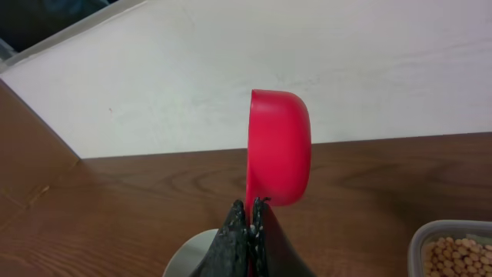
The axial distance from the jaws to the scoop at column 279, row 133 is 0.022m.
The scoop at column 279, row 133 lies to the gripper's right.
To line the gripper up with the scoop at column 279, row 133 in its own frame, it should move 0.015m to the right and 0.030m up.
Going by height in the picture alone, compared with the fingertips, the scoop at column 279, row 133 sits higher.
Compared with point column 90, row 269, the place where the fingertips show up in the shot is higher.
